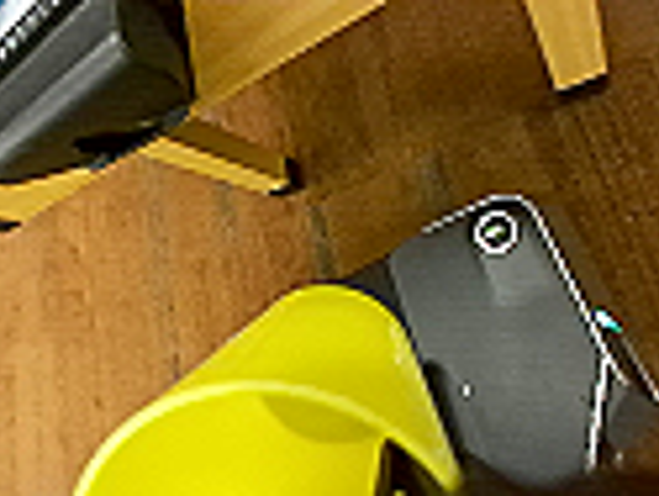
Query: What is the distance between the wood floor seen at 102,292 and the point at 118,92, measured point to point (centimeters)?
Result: 160.0 cm
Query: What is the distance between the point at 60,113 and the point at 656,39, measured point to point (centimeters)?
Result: 90.0 cm
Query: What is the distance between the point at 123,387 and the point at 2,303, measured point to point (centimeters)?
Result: 104.6 cm
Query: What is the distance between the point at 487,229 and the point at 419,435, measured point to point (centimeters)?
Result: 57.0 cm
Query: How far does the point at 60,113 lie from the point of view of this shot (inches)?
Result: 13.5 in
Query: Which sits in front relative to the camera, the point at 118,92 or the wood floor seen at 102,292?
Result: the point at 118,92
